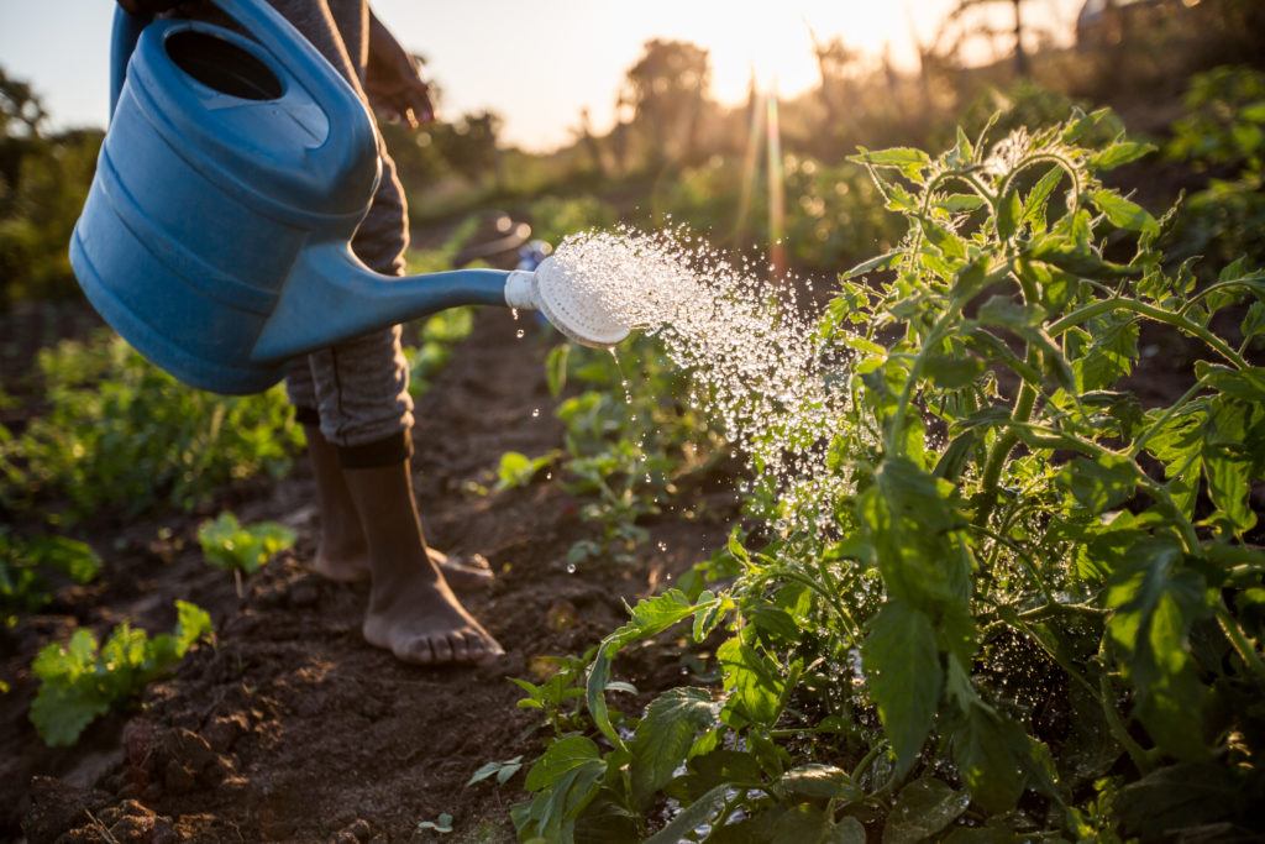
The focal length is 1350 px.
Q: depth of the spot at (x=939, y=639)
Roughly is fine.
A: It's roughly 106 cm from the lens.
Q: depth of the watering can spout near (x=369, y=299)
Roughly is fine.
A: It's roughly 147 cm from the lens.
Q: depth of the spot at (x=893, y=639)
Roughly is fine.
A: It's roughly 105 cm from the lens.
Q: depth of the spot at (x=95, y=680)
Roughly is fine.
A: It's roughly 189 cm from the lens.
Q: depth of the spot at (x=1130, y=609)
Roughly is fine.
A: It's roughly 103 cm from the lens.
